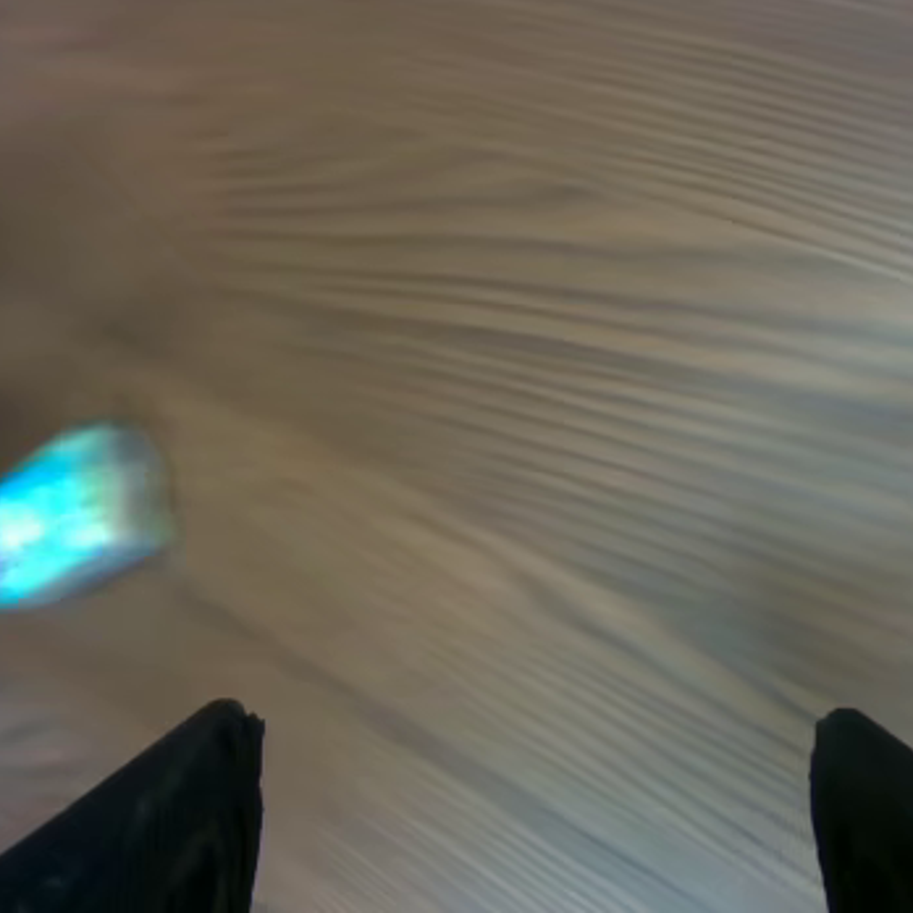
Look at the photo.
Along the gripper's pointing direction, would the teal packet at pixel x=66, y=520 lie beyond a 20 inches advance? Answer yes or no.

No

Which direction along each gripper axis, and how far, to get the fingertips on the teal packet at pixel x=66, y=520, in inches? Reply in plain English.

It's 7.5 inches left, 3.7 inches down and 8.3 inches forward in the gripper's frame.

